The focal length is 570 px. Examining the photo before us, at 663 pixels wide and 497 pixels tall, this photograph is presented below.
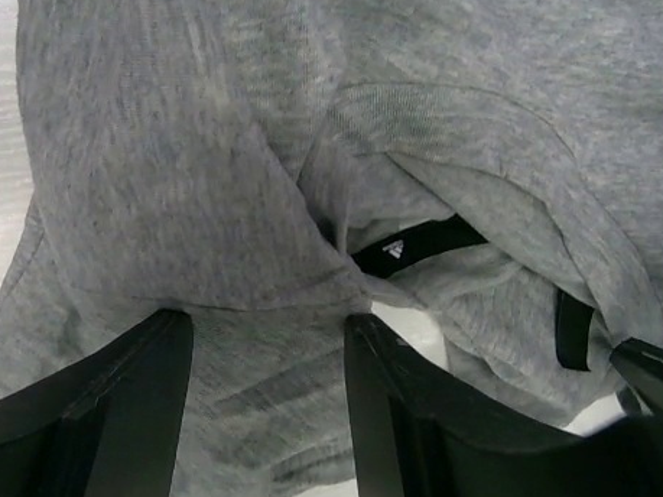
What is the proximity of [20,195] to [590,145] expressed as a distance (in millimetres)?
176

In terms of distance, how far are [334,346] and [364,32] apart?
0.273 ft

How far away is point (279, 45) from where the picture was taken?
0.12 metres

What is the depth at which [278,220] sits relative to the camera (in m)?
0.13

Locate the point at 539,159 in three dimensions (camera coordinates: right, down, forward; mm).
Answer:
(62, -27, 175)

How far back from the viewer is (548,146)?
17.7 centimetres

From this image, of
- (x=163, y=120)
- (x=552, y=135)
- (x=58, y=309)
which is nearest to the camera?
(x=163, y=120)

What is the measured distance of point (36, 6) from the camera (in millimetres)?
126

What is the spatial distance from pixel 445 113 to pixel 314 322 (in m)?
0.07

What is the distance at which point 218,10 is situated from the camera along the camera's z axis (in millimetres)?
122

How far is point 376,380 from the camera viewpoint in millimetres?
100

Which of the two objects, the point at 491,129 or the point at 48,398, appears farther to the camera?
the point at 491,129

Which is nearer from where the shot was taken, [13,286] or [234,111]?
[234,111]

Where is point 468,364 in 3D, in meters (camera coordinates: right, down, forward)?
(0.051, 0.043, 0.215)

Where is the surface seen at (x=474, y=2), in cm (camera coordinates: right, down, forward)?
(3.6, -6.2, 14.6)

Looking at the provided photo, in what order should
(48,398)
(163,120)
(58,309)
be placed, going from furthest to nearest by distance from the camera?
(58,309)
(163,120)
(48,398)

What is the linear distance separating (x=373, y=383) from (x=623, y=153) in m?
0.14

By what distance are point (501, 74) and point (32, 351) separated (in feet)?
0.50

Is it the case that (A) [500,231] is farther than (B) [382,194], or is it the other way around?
(A) [500,231]

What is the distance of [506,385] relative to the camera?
21.0 cm

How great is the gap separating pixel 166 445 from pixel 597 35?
174 millimetres

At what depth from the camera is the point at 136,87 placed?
12.1cm

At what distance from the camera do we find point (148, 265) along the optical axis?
0.435 feet
